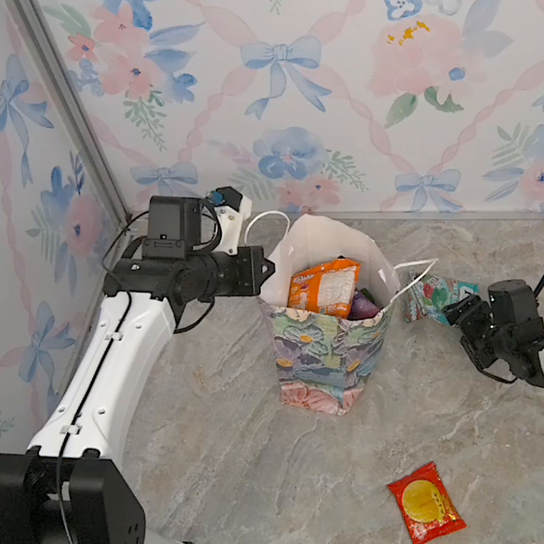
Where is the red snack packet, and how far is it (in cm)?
(428, 511), 82.5 cm
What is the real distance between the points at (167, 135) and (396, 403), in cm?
69.2
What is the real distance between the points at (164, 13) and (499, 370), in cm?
84.7
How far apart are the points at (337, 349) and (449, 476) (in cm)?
28.8
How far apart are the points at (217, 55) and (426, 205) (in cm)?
54.9
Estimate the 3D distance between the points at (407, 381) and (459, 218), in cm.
43.4
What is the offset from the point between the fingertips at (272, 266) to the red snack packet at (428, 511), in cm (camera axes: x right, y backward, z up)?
23.4, 0.0, -36.8
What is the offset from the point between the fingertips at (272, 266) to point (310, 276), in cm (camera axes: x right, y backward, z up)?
5.0, -7.7, -1.5
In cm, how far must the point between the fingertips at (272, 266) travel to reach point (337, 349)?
15.8
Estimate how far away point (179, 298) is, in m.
0.59
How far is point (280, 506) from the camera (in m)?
0.84
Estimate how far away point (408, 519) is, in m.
0.82
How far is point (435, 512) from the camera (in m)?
0.82
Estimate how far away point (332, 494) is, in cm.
85.2
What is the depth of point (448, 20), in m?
0.94
